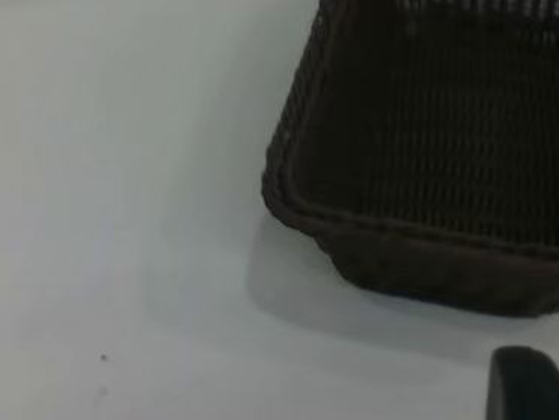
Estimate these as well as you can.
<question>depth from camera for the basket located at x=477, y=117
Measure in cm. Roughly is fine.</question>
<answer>roughly 61 cm</answer>
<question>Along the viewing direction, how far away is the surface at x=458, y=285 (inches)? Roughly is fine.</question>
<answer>roughly 20 in</answer>
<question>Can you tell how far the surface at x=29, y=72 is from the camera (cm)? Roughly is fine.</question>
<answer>roughly 67 cm</answer>
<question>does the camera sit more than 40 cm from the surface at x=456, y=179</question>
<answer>yes</answer>
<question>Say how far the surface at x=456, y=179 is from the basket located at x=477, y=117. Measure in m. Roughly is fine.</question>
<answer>roughly 0.06 m</answer>
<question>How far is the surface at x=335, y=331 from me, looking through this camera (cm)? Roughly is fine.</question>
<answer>roughly 53 cm</answer>
